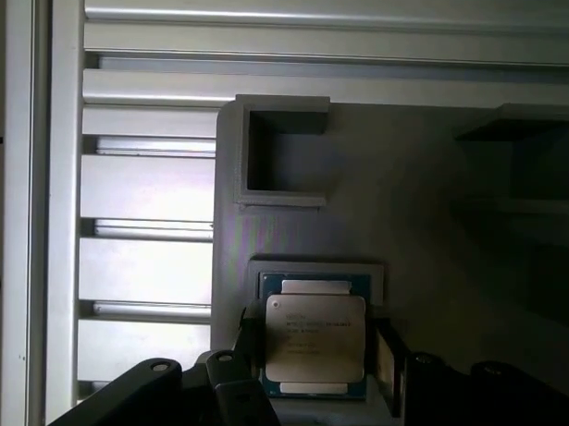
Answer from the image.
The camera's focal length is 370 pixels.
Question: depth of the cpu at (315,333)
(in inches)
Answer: 5.9 inches

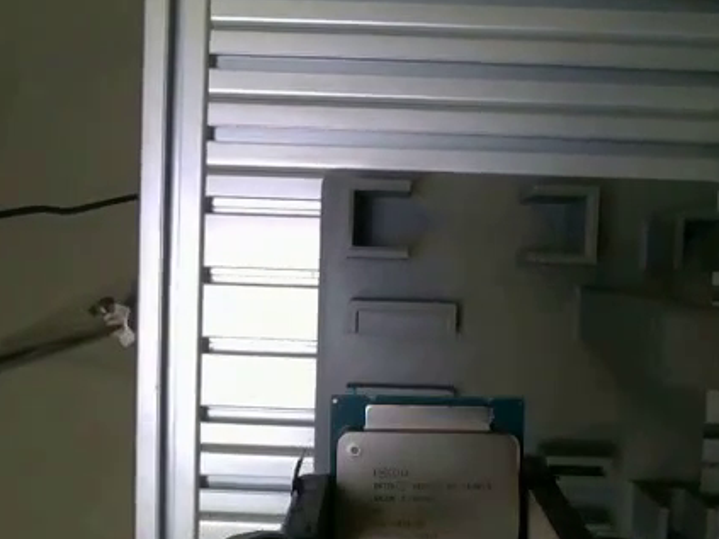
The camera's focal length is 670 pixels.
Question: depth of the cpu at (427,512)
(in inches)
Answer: 6.0 inches

